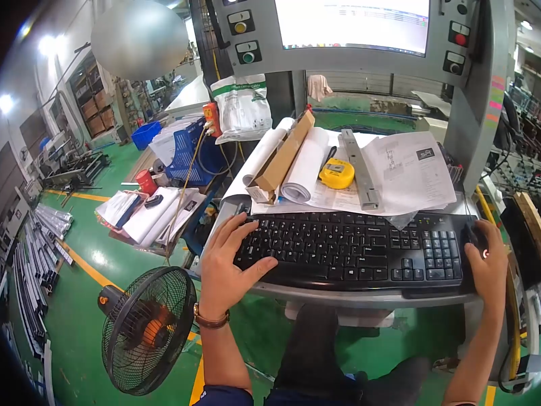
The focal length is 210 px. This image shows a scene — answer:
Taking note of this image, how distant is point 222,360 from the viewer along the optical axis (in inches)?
11.84

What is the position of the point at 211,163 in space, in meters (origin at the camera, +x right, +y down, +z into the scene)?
(-0.297, -0.194, 1.008)

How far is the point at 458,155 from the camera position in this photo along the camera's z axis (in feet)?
1.326

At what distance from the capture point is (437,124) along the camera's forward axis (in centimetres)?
102.1

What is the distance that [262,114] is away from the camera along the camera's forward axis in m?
0.725

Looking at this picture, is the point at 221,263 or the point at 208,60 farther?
the point at 208,60

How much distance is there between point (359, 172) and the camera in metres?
0.396

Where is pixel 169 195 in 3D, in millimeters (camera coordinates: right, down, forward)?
(-494, -38, 926)

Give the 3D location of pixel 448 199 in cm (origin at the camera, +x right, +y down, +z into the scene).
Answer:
(28.6, -0.7, 24.8)

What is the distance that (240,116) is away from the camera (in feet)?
2.312

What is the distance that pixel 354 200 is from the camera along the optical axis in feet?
1.208

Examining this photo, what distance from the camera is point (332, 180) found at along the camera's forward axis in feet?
1.285

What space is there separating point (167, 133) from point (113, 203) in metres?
0.582

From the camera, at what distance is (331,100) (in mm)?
3418

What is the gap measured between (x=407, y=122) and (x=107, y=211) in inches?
169.12

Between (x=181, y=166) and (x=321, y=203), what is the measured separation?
0.871 metres

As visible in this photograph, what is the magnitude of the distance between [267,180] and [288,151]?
0.337 ft

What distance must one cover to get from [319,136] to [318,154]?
0.062 metres

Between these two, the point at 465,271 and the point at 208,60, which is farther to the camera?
the point at 208,60

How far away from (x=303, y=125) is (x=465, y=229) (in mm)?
447
